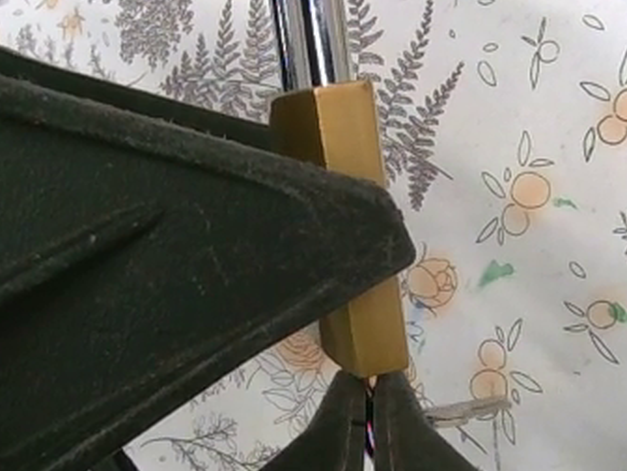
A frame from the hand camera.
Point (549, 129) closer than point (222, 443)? yes
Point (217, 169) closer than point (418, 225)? yes
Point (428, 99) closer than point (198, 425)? yes
